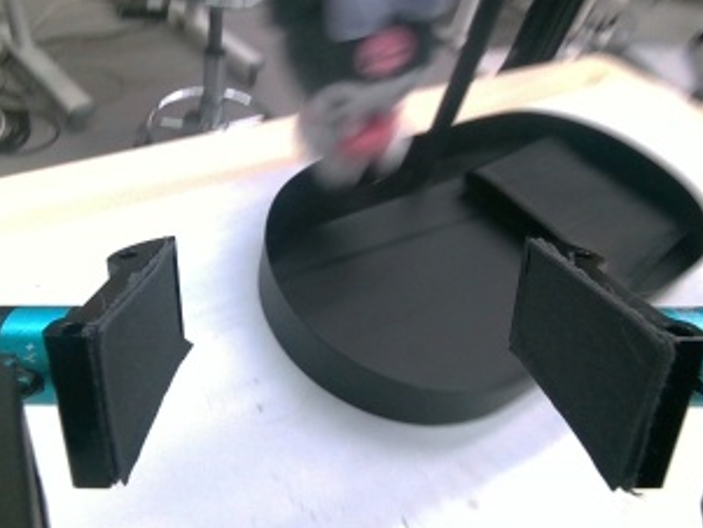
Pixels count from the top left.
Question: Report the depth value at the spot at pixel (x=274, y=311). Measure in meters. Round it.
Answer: Roughly 0.22 m.

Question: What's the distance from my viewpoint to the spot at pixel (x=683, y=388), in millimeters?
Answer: Roughly 74 mm.

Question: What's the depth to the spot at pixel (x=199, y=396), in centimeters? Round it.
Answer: Roughly 20 cm.

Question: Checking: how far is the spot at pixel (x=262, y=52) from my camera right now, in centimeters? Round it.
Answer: Roughly 179 cm.

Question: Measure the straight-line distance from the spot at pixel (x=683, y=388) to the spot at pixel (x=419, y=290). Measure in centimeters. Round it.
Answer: Roughly 20 cm.

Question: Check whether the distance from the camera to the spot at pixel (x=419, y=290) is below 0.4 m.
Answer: Yep.

